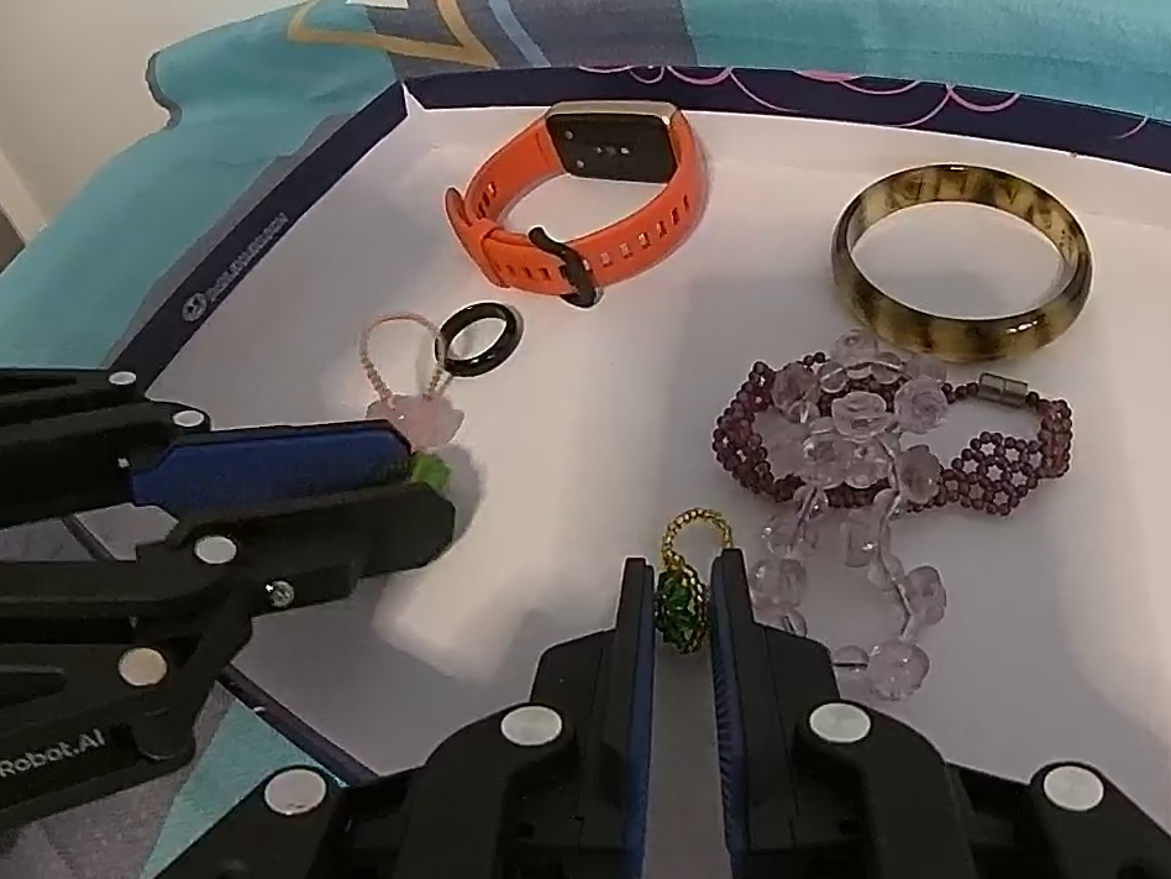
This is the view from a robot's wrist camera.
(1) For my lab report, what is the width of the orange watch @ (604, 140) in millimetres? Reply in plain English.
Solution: roughly 66 millimetres
